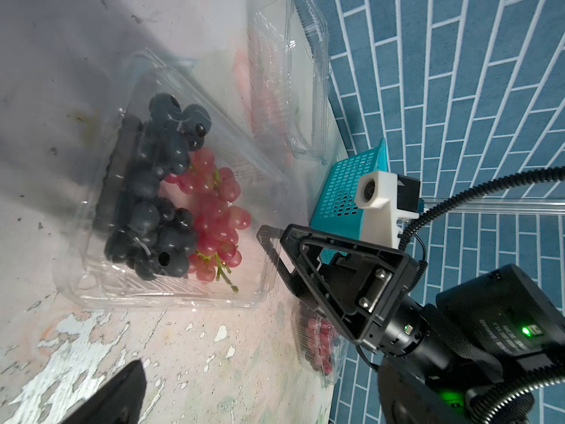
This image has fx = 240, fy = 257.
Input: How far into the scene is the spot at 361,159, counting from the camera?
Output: 52.2 centimeters
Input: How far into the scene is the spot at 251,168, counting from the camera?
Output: 30.9 centimeters
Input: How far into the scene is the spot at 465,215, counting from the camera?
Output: 81.5 centimeters
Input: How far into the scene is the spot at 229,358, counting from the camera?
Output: 28.8 centimeters
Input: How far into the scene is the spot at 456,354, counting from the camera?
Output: 18.3 centimeters
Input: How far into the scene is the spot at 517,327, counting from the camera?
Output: 15.8 centimeters
